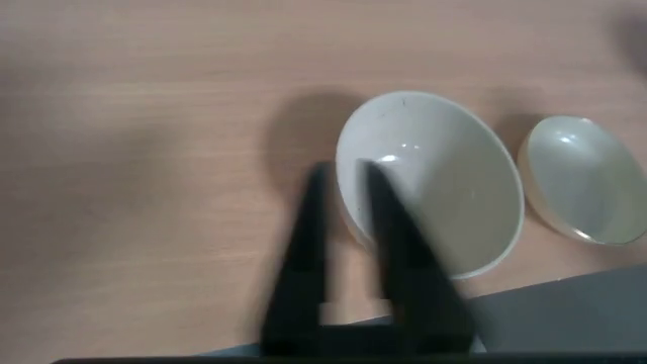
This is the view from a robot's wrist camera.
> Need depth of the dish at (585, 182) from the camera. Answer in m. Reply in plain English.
Its depth is about 0.376 m.
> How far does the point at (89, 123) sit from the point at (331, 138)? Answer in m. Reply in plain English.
Around 0.204 m, point to point.
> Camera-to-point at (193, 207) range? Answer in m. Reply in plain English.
About 0.267 m from the camera.
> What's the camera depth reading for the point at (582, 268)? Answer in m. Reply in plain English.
Around 0.342 m.
